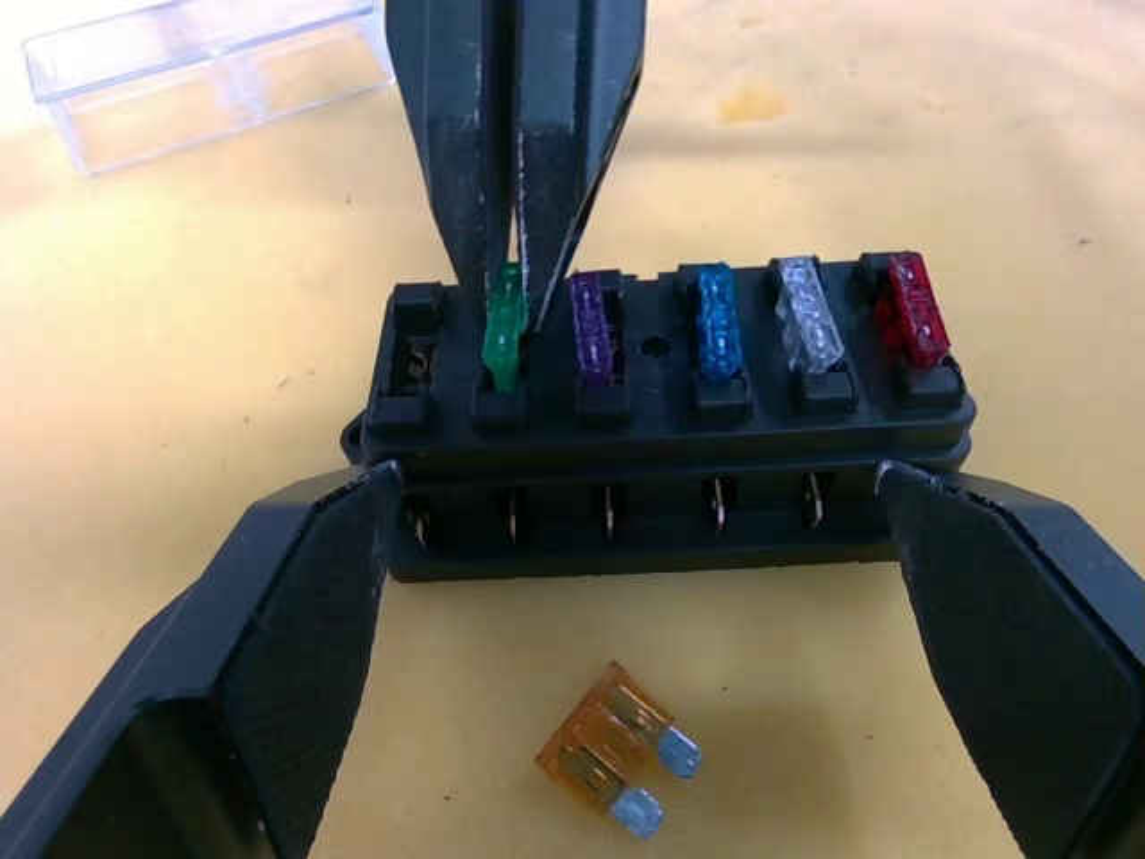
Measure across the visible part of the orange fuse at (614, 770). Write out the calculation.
Physical size ≈ 1.7 cm
Edge pixels: (587, 804), (663, 709)
Size in pixels = sqrt((663 - 587)^2 + (804 - 709)^2) = 122 px
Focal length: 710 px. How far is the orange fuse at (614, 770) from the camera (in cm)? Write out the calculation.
Distance from the camera = focal length * physical size / size in pixels = 710 * 1.7 / 122 = 9.9 cm
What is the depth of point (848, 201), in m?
0.171
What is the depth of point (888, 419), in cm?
10.4
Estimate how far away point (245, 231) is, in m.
0.183
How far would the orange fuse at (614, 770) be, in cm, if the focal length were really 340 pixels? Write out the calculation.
Distance from the camera = focal length * physical size / size in pixels = 340 * 1.7 / 122 = 4.7 cm
